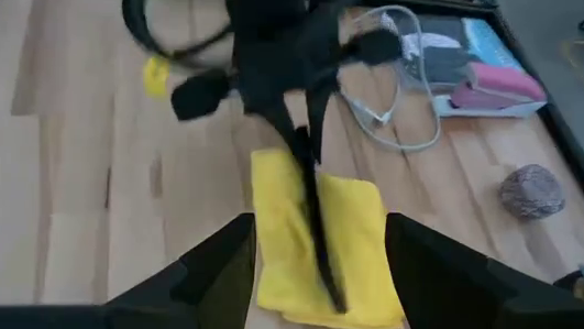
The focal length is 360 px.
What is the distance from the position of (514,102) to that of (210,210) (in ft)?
1.460

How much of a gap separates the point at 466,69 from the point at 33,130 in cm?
49.2

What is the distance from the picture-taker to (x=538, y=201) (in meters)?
0.408

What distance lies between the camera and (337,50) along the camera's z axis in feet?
0.812

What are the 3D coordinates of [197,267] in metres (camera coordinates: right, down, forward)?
(-0.018, 0.020, 0.068)

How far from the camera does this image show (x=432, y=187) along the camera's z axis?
1.395ft

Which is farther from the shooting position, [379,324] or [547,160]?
[547,160]

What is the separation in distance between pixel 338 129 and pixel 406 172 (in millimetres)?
96

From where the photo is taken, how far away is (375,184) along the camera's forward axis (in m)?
0.405

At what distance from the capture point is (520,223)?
43.5 centimetres

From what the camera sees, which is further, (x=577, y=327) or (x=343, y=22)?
(x=343, y=22)

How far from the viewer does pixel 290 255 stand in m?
0.321

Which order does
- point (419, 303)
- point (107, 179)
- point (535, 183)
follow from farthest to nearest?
point (535, 183)
point (107, 179)
point (419, 303)

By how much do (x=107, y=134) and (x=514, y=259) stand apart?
45.9 centimetres

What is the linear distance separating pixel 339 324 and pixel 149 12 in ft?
1.354

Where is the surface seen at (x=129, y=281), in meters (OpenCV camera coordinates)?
(-0.132, 0.095, 0.288)

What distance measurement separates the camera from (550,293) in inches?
2.44

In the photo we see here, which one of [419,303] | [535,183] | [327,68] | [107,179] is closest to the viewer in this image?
[419,303]

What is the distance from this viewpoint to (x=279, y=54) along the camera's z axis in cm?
24.0

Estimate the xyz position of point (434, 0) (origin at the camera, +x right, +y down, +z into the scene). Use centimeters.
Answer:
(23.3, -26.7, 58.2)

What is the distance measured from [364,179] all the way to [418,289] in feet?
1.062

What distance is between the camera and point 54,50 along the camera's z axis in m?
0.374
